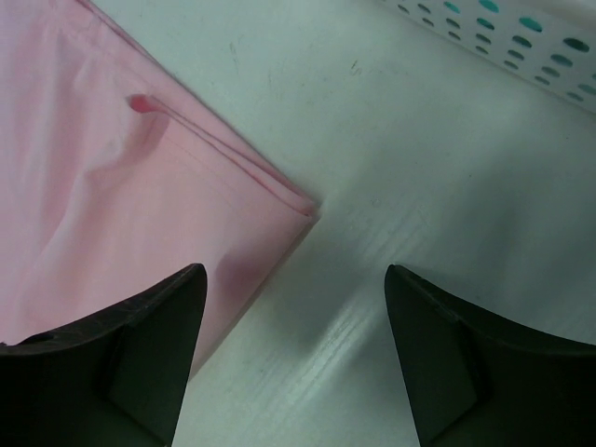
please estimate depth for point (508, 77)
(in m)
0.139 m
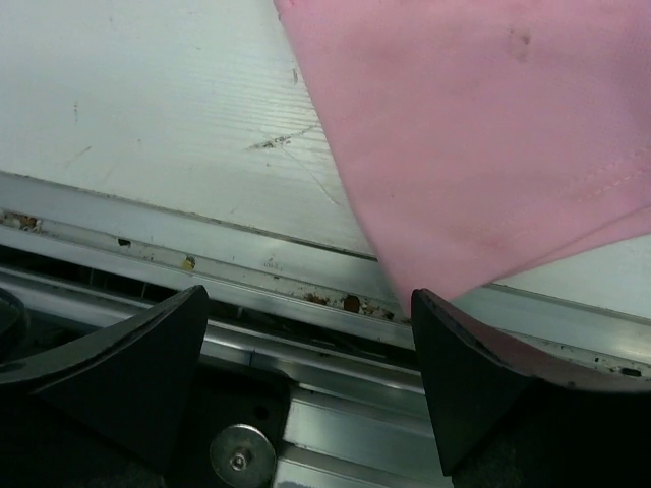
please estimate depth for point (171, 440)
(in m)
0.115 m
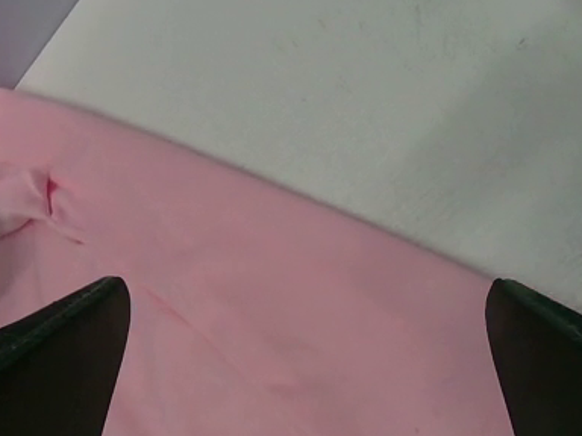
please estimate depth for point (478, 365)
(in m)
0.275 m
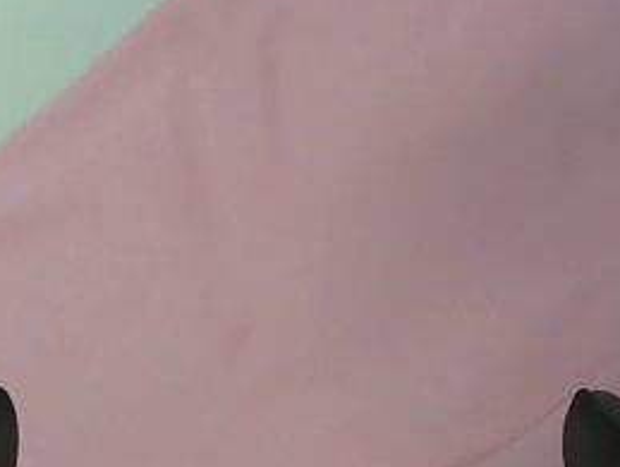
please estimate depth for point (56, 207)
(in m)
0.377 m
